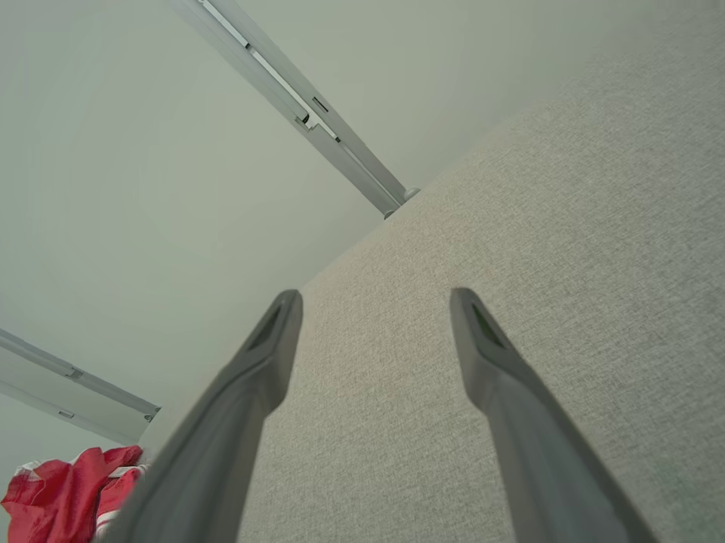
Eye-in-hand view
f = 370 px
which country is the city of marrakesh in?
morocco
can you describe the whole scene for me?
the view is tilted, with a speckled grey surface stretching out under a two-fingered gripper. behind it are pale, smooth panels with metal strips running between them. a crumpled bit of red and white cloth sits at the lower left edge.
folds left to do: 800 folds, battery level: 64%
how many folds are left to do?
there are 800 folds left to do.
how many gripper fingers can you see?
two fingers
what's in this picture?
a gripper's two grey fingers over a plain speckled grey surface, with some red and white fabric in the bottom left corner.
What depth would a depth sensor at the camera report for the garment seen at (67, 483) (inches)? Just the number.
18.5
